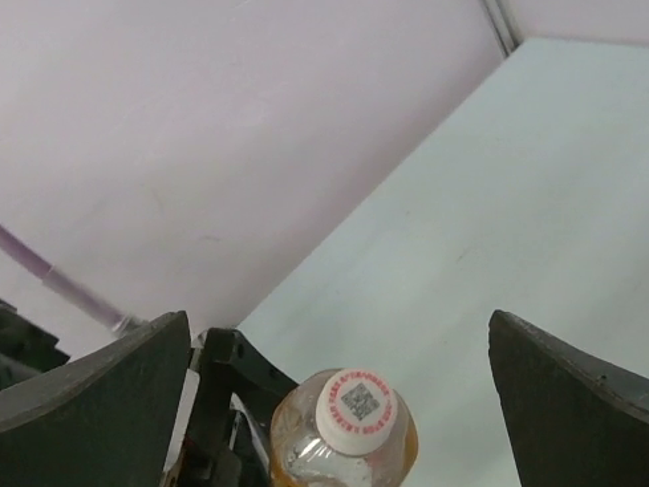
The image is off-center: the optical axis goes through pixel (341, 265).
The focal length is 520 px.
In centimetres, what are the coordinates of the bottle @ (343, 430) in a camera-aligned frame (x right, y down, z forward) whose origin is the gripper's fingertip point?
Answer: (0.2, 4.4, 4.1)
